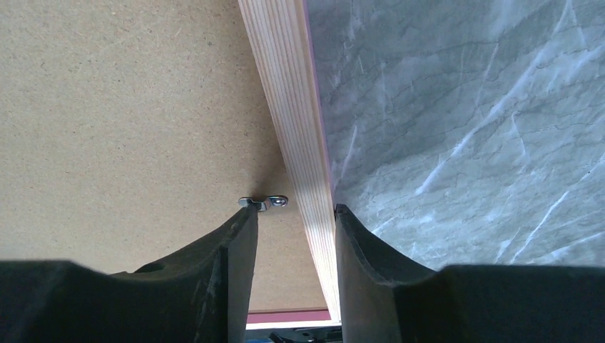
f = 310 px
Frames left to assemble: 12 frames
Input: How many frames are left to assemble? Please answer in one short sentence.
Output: There are 12 frames left to assemble.
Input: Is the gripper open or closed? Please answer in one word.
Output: Open
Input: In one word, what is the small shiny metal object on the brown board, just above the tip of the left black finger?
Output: Clip
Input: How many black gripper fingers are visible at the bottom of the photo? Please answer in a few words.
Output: Two gripper fingers
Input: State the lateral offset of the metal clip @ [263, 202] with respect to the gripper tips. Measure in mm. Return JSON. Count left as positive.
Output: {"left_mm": 16}
